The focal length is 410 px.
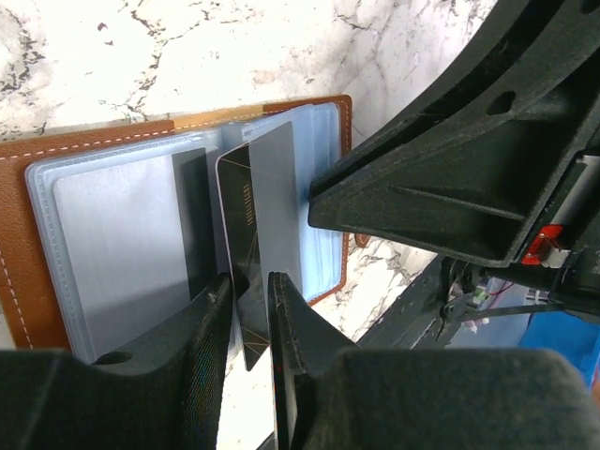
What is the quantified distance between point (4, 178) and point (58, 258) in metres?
0.024

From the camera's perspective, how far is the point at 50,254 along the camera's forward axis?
0.101m

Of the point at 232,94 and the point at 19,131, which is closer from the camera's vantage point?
the point at 19,131

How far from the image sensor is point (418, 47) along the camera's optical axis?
24.1cm

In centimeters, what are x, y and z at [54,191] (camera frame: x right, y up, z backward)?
(-6.2, 0.8, -9.9)

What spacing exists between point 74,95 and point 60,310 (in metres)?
0.060

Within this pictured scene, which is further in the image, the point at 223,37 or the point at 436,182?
the point at 436,182

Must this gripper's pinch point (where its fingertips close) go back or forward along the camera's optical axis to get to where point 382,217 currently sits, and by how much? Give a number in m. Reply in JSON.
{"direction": "forward", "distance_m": 0.020}

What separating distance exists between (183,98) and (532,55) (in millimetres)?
111

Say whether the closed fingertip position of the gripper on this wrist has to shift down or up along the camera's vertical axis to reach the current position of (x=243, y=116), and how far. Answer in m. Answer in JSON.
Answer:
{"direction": "up", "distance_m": 0.061}

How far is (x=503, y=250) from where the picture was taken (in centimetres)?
16.3

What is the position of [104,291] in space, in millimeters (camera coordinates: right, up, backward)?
(-57, -19, -114)

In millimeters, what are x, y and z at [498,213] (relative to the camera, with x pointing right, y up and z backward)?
(73, 4, -155)

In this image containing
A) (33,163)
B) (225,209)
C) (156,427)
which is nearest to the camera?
(156,427)

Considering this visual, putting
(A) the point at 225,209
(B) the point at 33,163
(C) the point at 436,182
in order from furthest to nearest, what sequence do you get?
1. (C) the point at 436,182
2. (A) the point at 225,209
3. (B) the point at 33,163

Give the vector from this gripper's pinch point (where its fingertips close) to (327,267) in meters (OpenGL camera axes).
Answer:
(0.032, -0.001, -0.059)

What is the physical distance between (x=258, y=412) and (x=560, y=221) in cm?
16.2

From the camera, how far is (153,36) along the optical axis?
11.9cm

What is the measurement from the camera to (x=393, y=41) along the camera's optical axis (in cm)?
21.9

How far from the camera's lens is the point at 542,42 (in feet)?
0.426

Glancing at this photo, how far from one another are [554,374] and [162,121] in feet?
0.390

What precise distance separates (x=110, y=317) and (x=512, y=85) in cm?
14.5

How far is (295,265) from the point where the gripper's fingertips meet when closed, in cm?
3.7

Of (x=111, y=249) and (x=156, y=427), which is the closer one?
(x=156, y=427)

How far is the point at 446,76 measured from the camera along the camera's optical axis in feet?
0.542

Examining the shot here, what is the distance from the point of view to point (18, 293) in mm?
100

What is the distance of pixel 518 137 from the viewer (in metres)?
0.147
